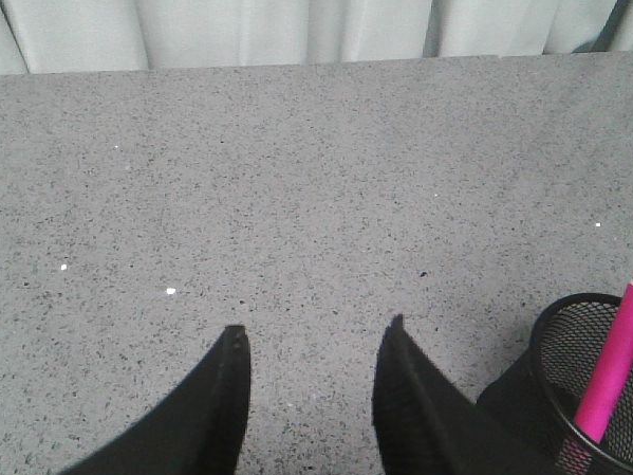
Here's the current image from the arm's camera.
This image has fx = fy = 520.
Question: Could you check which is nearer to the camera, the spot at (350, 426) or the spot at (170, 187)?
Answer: The spot at (350, 426)

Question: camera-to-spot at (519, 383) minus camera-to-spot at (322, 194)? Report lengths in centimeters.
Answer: -15.5 centimetres

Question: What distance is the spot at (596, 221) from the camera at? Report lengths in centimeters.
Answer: 43.9 centimetres

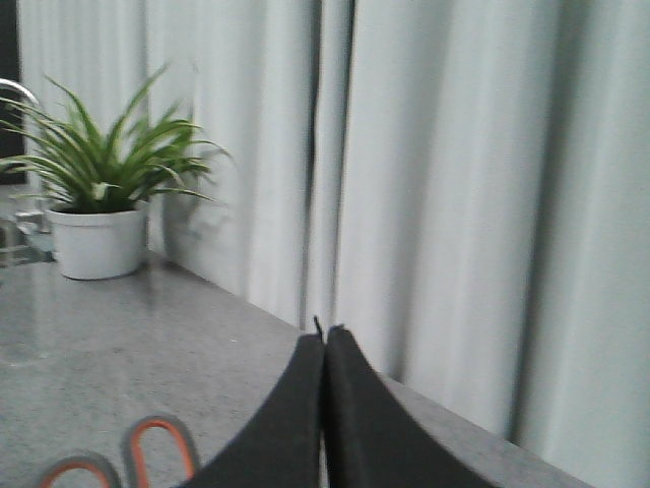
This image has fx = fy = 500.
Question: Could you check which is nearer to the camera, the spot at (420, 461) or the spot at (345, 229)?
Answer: The spot at (420, 461)

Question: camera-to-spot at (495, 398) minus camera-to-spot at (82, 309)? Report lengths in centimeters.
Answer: -27.0 centimetres

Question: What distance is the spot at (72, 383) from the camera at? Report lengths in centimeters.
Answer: 58.6 centimetres

